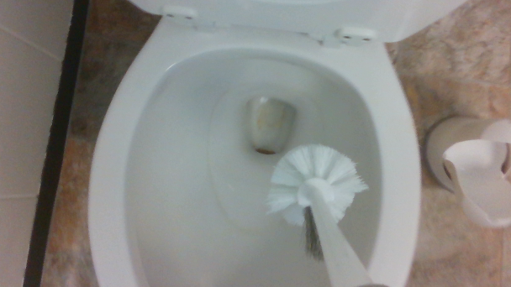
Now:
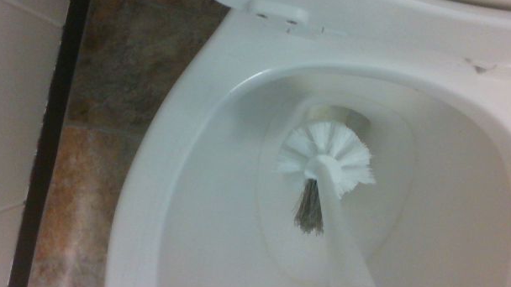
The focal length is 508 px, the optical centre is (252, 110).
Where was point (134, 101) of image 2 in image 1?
hidden
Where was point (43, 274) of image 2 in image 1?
[54, 266]
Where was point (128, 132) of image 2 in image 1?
hidden
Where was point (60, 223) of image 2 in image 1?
[67, 223]
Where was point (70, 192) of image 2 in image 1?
[74, 196]
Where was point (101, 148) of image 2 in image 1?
hidden
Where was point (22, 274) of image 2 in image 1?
[37, 269]
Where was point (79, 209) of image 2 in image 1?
[82, 209]
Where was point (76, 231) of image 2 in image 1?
[80, 228]
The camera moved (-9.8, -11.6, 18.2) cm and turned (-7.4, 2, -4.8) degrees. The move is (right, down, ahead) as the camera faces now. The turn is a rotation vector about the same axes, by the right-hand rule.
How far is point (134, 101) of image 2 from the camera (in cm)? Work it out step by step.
Match in image 1: hidden, so can't triangulate
Estimated depth ≈ 75.4 cm
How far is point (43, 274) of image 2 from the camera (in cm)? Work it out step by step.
Match in image 1: (54, 266)
Lens distortion: small
With the camera's turn undone = (54, 266) rotated by (7.4, -2, 4.8) degrees = (30, 181)
Shift in y = 181 - 274 = -93 px
Pixels from centre = 181 - 110 = 71 px
Depth = (focal length · move down - pixels from centre · move ahead) / shift = (508 · (-11.6) - 71 · 18.2) / (-93) = (-5892.8 - 1292.2) / (-93) = -7185 / (-93) = 77.3 cm
